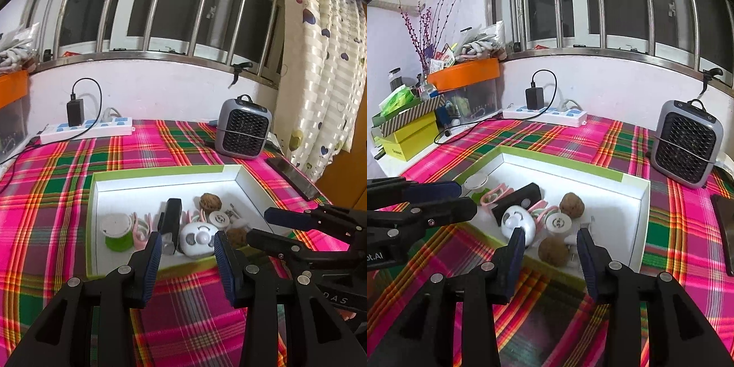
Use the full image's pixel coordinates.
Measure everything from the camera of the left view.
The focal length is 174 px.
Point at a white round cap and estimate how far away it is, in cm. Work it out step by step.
Location: (219, 218)
Edge pixels: (210, 212), (227, 226)
Span in the image = sqrt((227 - 210)^2 + (226 - 212)^2) = 22 px
Real span: about 2.7 cm
Depth = focal length * real span / span in the image = 174 * 2.7 / 22 = 21.4 cm
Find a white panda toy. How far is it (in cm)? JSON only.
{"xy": [198, 240], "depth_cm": 17.3}
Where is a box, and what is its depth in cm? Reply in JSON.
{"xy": [158, 171], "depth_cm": 24.8}
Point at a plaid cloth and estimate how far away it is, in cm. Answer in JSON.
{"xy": [46, 212], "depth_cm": 18.7}
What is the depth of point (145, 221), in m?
0.196
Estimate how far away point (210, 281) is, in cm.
16.8
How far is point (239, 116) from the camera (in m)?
0.331
